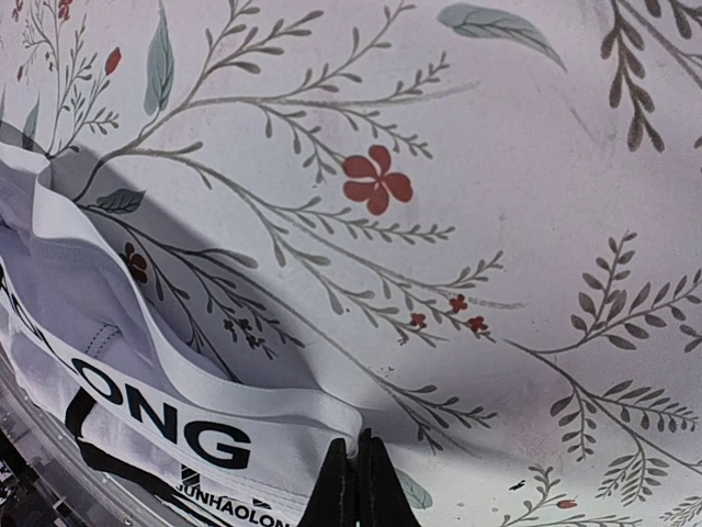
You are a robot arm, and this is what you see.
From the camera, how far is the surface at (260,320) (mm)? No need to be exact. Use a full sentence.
The z-distance from the camera to the surface at (260,320) is 98 mm.
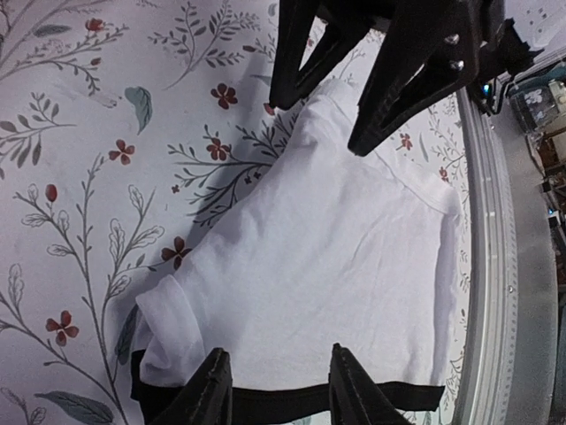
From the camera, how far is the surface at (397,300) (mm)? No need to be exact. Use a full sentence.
The z-distance from the camera to the surface at (397,300) is 180 mm.
